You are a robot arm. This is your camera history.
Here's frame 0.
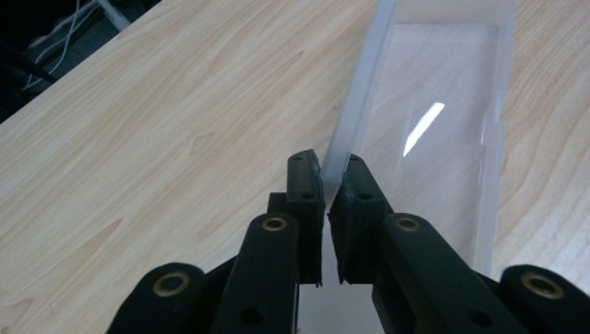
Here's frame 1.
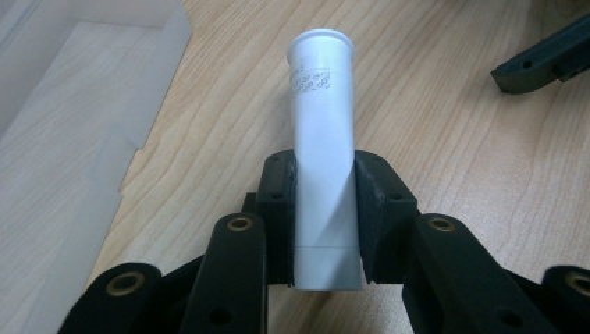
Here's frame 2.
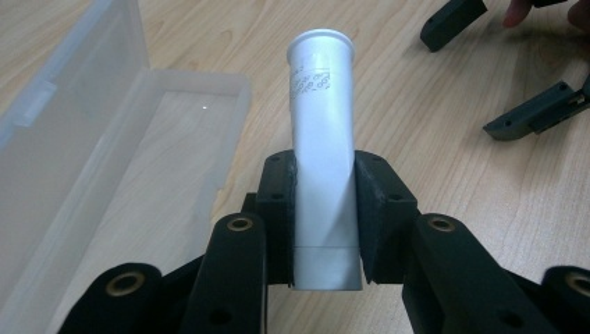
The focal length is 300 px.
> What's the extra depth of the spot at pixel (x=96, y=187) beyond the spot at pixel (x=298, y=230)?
9.2 centimetres
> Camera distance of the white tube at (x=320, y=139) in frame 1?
9.3 centimetres
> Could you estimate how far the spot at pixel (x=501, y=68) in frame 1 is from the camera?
12.1 centimetres
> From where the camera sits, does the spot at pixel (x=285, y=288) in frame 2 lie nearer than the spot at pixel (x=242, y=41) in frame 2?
Yes
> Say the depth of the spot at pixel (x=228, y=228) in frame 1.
7.1 centimetres
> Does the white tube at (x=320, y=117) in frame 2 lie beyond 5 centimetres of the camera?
Yes
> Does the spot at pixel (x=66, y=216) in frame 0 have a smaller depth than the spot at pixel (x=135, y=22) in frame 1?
No
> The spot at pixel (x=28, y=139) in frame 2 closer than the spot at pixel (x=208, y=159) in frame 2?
Yes
